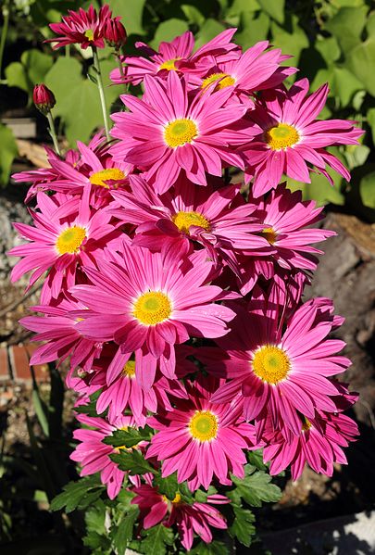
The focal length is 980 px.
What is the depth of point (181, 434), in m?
0.485
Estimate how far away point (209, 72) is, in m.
0.484
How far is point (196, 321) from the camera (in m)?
0.426
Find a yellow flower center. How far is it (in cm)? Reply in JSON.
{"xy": [152, 308], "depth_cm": 43.6}
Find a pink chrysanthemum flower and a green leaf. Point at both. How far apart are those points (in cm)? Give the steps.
Pink chrysanthemum flower: at (151, 306), depth ≈ 43.7 cm
Green leaf: at (78, 494), depth ≈ 55.8 cm
Gap across the image ≈ 12.0 cm
Depth gap = 55.8 - 43.7 = 12.1 cm
Total distance = √(gap across the image² + depth gap²) = √(12.0² + 12.1²) = 17.0 cm
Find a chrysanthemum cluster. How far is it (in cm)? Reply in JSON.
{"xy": [192, 271], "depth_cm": 42.7}
